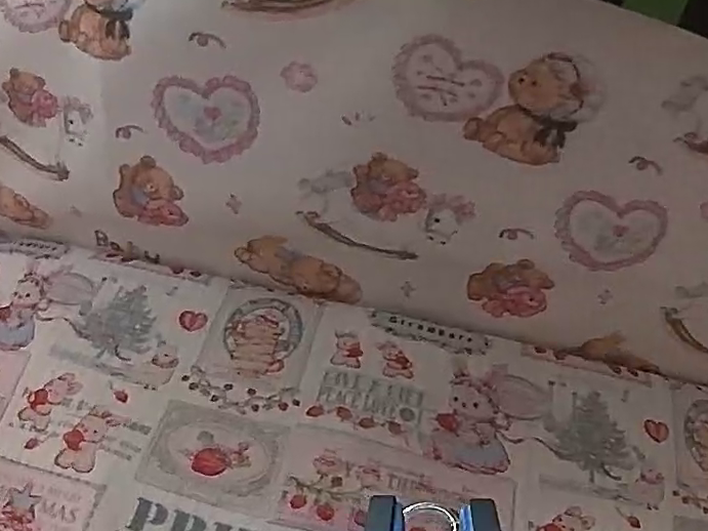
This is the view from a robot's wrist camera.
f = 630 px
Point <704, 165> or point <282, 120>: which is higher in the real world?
point <704, 165>
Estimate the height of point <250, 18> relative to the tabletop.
10.6 centimetres
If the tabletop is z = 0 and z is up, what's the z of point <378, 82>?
9.3 centimetres
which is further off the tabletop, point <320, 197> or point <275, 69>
point <275, 69>
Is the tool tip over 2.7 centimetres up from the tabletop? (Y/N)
Y
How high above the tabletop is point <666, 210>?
7.5 centimetres
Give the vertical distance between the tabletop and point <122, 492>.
0.0 centimetres
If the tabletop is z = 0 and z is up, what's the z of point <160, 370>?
0.0 centimetres
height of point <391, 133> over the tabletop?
7.7 centimetres
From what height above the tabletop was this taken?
17.4 centimetres
